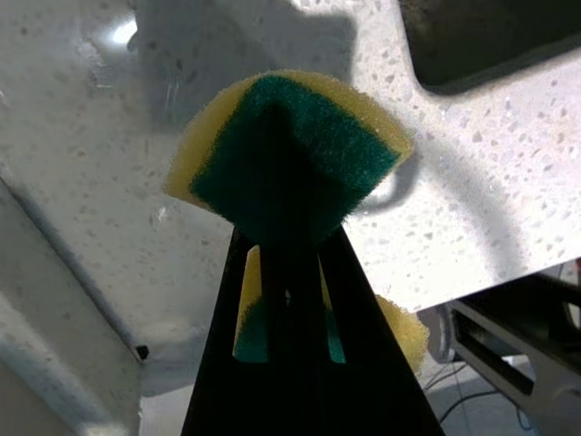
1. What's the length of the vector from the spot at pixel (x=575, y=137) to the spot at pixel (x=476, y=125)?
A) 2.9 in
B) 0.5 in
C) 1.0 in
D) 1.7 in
D
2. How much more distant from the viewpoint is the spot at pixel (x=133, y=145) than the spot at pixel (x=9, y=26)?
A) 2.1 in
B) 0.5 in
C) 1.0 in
C
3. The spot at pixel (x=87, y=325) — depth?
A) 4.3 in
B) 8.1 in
B
